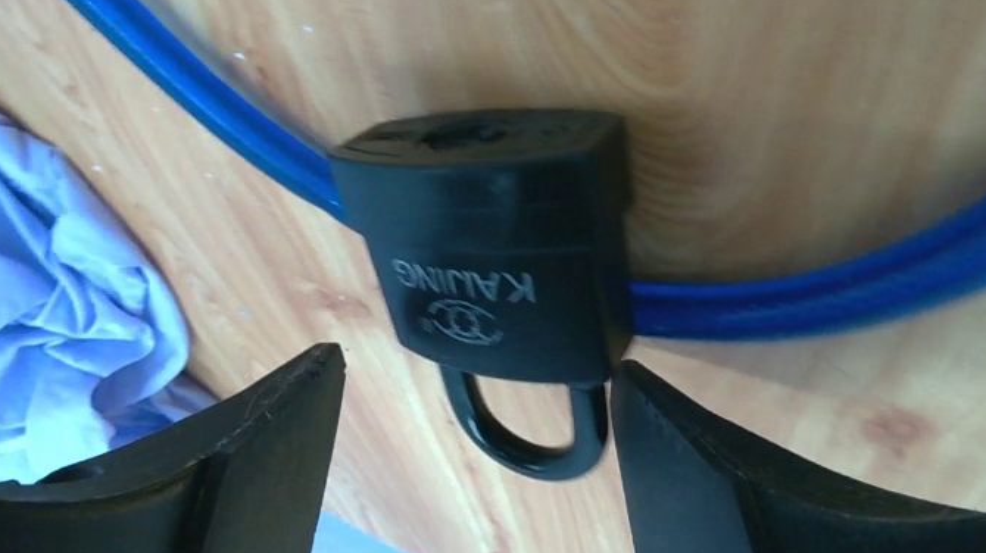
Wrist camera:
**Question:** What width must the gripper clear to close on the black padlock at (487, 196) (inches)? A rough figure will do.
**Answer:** 2

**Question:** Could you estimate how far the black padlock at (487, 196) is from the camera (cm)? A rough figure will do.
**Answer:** 11

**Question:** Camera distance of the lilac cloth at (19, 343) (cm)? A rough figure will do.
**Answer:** 31

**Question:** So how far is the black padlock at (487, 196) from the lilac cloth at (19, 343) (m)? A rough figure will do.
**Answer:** 0.31

